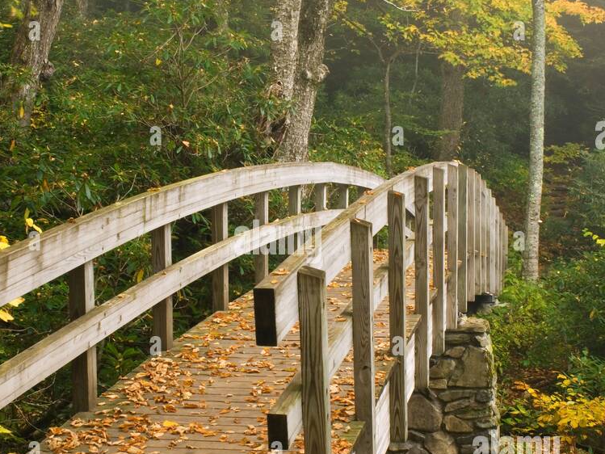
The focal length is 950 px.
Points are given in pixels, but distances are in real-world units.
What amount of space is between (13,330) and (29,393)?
629 mm

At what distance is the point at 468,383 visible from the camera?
916 cm

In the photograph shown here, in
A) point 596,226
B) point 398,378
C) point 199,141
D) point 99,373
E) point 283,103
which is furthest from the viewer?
point 596,226

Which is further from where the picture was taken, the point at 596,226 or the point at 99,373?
the point at 596,226

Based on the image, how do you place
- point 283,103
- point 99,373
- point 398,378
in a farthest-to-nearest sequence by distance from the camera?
point 283,103 > point 99,373 > point 398,378

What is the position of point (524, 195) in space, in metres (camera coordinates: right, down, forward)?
(5.58, -0.79, 24.19)

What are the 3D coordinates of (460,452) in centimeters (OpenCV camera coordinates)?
(154, 220, 921)

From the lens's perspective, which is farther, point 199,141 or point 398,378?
point 199,141

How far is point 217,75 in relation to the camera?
10557mm

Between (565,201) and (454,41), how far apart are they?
4.84 metres

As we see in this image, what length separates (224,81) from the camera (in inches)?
418

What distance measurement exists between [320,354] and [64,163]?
545 cm

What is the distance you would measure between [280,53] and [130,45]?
2220 mm

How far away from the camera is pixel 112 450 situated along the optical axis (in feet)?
16.3

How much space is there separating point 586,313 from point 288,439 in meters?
11.8

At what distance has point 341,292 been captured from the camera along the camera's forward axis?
9374 mm

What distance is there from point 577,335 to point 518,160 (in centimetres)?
1121

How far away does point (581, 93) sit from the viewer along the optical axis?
89.1ft

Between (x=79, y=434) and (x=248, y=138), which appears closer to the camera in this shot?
(x=79, y=434)

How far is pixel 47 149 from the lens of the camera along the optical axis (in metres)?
9.07

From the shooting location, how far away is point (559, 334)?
50.0ft

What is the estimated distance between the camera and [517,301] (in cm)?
1739

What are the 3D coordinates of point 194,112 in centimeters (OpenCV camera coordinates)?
(-113, -119, 1001)
